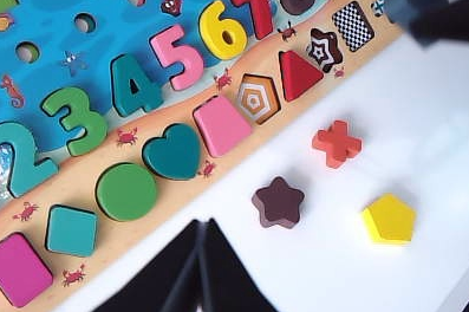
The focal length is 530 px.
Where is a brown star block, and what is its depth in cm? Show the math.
Position in the image: (278, 201)
Edge pixels: (252, 200), (300, 202)
Size in the image = sqrt((300 - 252)^2 + (202 - 200)^2) = 48 px
Real size: about 3.2 cm
Distance from the camera = focal length * real size / size in the image = 530 * 3.2 / 48 = 35.3 cm
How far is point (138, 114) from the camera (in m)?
0.330
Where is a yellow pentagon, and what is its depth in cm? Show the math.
Position in the image: (389, 216)
Edge pixels: (362, 216), (413, 220)
Size in the image = sqrt((413 - 362)^2 + (220 - 216)^2) = 51 px
Real size: about 3.6 cm
Distance from the camera = focal length * real size / size in the image = 530 * 3.6 / 51 = 37.4 cm
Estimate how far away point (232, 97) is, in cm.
36.2
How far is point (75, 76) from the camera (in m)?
0.313
